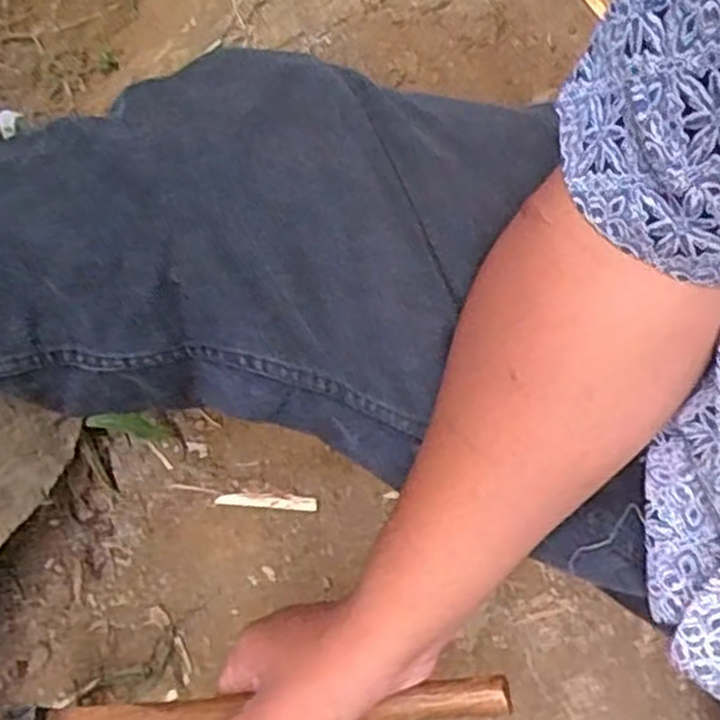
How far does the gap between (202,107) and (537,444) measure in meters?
0.222

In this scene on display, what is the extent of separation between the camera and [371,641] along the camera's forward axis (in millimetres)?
392

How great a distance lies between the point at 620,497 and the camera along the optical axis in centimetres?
37.0

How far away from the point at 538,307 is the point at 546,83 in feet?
1.596

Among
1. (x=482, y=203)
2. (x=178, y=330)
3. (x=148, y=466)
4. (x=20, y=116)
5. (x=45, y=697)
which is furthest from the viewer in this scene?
(x=20, y=116)

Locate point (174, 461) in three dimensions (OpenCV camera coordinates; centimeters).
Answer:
(-14.2, 7.7, 62.6)

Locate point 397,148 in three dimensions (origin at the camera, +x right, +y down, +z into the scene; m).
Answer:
(0.018, -0.101, 0.379)

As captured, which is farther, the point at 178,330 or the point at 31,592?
the point at 31,592

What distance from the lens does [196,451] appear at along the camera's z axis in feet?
2.066

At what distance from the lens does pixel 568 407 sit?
12.87 inches

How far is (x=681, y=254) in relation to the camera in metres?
0.290

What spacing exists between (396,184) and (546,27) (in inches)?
19.18

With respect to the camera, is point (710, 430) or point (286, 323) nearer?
point (710, 430)

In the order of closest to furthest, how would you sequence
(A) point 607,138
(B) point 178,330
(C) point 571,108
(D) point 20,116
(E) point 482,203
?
(A) point 607,138 → (C) point 571,108 → (E) point 482,203 → (B) point 178,330 → (D) point 20,116

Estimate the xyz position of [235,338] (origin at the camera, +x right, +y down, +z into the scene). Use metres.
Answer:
(-0.063, -0.012, 0.412)

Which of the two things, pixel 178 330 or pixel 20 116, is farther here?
pixel 20 116

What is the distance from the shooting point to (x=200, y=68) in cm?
39.5

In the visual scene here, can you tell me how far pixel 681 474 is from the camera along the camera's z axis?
1.139 feet

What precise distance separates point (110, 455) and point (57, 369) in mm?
205

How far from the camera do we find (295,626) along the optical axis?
1.413ft

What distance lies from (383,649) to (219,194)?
0.228 metres

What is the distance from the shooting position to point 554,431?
33.2cm

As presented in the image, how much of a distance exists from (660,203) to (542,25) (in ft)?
1.819
